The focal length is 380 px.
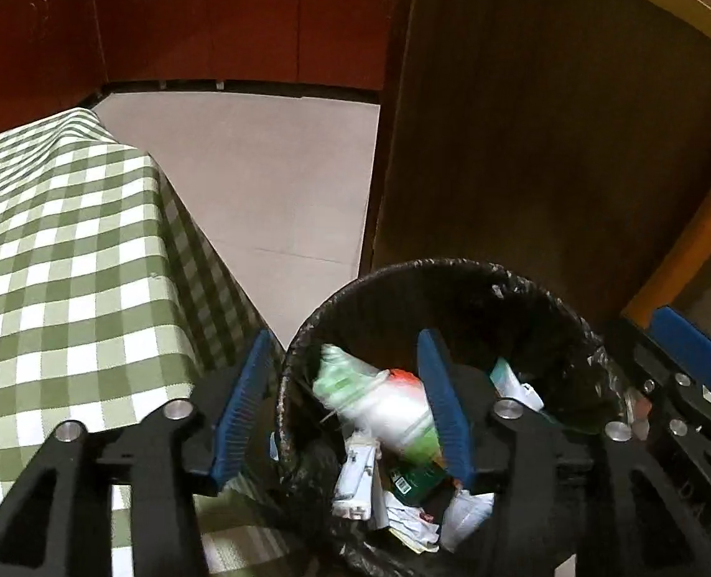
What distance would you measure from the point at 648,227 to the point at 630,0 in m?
0.361

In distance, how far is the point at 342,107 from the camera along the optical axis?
145.6 cm

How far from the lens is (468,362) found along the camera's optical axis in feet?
0.971

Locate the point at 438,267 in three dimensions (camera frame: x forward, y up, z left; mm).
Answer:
(259, 14, -57)

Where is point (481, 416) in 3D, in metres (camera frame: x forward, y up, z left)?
(0.083, -0.031, -0.029)

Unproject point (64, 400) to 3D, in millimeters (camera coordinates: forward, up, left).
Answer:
(113, -47, 111)

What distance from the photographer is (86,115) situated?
28.9cm

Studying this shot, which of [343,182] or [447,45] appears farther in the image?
[343,182]

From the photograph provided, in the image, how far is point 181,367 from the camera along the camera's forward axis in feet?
0.439

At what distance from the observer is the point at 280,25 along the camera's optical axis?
1222mm

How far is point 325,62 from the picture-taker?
1.347 meters

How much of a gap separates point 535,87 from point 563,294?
40.6 centimetres

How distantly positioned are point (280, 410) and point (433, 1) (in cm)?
39.4

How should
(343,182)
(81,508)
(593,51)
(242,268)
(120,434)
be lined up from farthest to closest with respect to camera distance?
(343,182) → (242,268) → (593,51) → (120,434) → (81,508)

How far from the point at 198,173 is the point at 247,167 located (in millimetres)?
166

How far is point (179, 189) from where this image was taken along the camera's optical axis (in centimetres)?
108.0

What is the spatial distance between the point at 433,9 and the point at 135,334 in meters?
0.394

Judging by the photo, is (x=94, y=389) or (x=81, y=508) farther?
(x=94, y=389)

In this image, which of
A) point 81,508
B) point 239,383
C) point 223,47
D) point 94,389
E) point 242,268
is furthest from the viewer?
point 223,47

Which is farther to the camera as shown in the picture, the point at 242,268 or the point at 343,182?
the point at 343,182

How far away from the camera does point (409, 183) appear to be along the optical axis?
1.645 ft

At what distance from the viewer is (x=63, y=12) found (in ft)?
3.033

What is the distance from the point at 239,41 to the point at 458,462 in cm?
166.7
